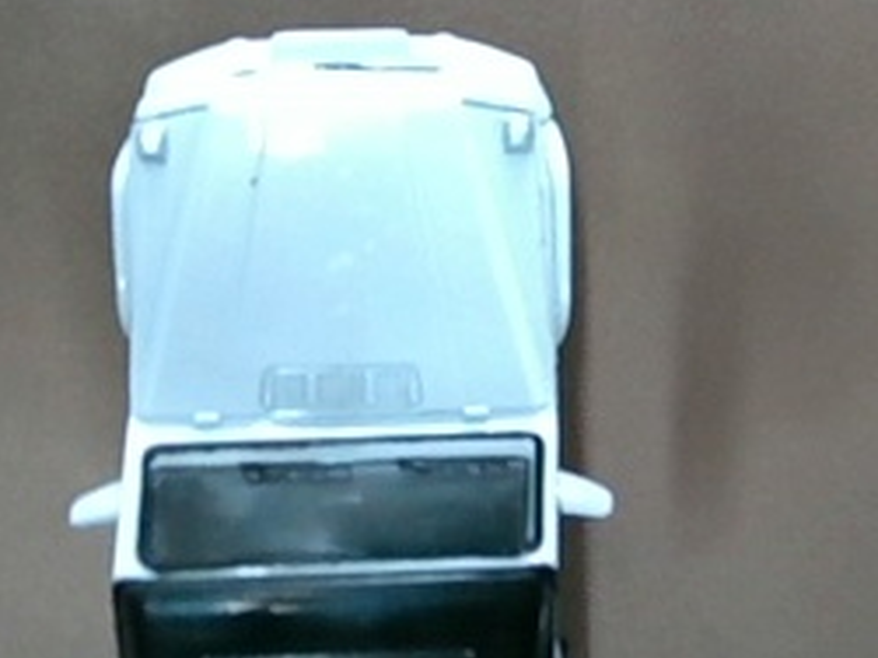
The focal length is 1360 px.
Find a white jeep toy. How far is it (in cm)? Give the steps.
Pixel: (341, 425)
Endpoints: (113, 539), (561, 539)
Span in the image = 561 − 113 = 448 px
True span ≈ 4.4 cm
Depth = focal length × true span ÷ span in the image = 1360 × 4.4 ÷ 448 = 13.4 cm
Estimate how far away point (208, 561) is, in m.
0.13
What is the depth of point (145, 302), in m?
0.14
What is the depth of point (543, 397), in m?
0.14
